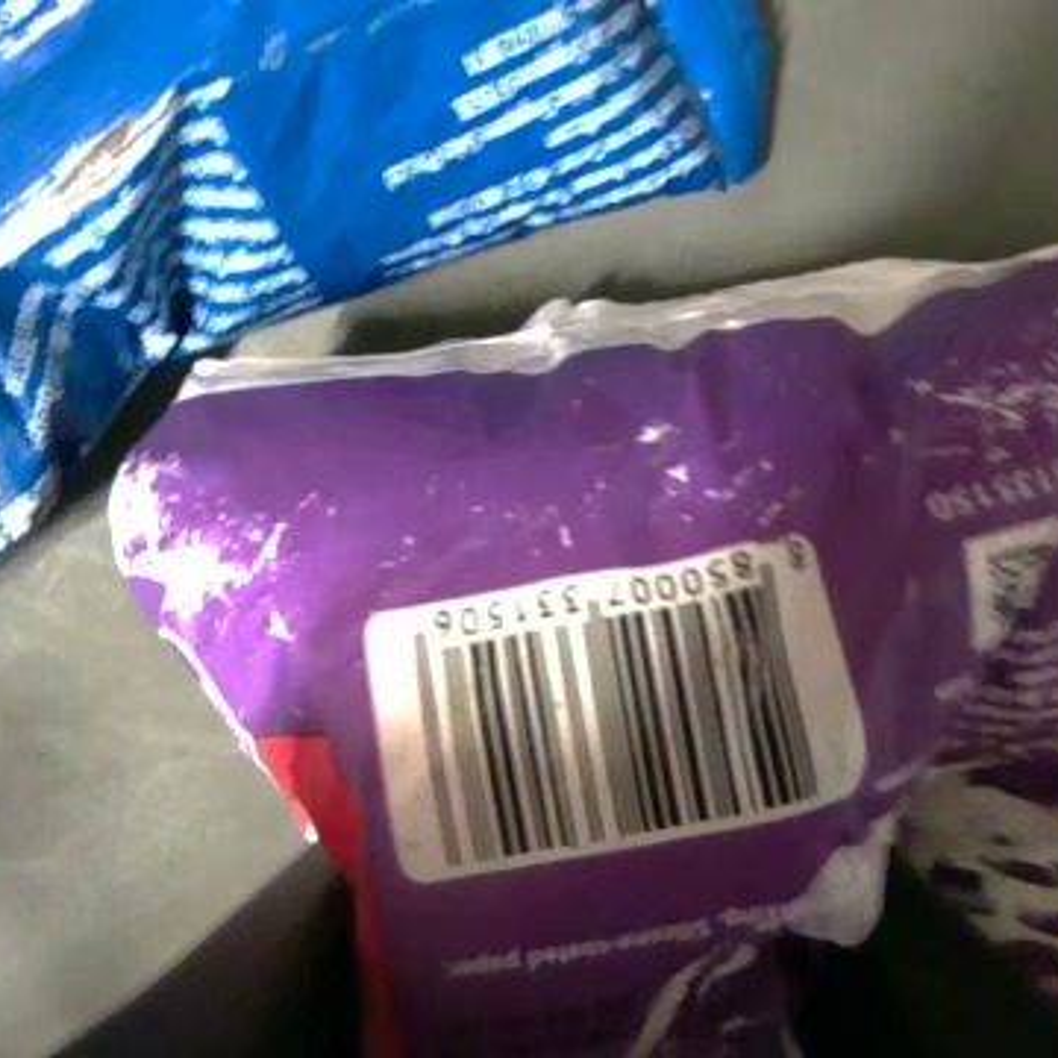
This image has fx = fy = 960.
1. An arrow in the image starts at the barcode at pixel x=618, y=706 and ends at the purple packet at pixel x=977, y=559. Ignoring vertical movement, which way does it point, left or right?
Right.
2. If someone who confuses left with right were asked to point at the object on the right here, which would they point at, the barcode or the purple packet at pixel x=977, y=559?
The barcode.
